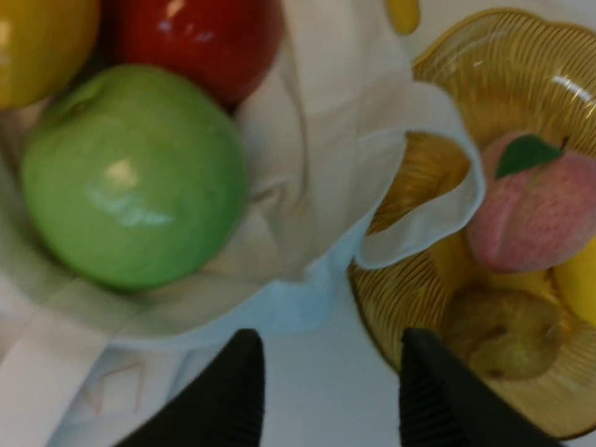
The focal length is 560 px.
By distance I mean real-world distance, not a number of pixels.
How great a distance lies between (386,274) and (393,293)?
12 millimetres

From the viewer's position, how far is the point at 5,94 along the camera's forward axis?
6.78 inches

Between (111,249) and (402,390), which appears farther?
(111,249)

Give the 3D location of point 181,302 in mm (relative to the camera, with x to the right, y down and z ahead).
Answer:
(-42, 28, 203)

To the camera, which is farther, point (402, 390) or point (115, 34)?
point (115, 34)

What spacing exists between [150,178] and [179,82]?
0.129ft

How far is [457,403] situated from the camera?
0.272ft

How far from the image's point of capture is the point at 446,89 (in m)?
0.318

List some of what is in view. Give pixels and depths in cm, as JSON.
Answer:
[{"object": "orange-yellow round fruit", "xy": [11, 46], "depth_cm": 16.3}]

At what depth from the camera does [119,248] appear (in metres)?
0.186

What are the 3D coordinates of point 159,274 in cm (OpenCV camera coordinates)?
(-4.8, 1.7, 19.5)

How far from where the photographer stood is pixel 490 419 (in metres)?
0.078

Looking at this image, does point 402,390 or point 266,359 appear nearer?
point 402,390

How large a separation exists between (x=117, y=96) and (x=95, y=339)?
79mm

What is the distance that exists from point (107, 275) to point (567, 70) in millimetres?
289

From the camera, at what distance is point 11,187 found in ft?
0.651

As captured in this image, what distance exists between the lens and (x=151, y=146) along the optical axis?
182 mm

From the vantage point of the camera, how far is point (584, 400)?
33.7cm
